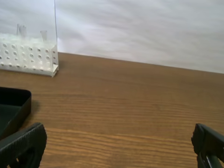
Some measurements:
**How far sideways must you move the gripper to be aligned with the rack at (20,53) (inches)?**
left 11.4 in

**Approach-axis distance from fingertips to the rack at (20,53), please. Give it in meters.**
0.306 m

